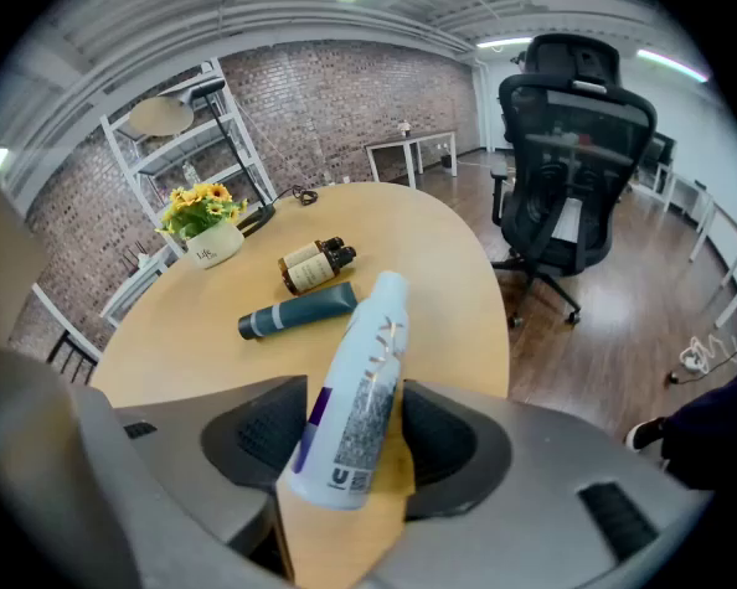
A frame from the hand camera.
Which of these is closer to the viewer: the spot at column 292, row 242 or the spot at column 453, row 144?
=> the spot at column 292, row 242
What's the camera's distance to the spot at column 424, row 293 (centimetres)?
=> around 17 cm
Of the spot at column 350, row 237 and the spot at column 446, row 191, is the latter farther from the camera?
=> yes
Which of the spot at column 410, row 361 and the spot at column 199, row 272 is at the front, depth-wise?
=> the spot at column 410, row 361
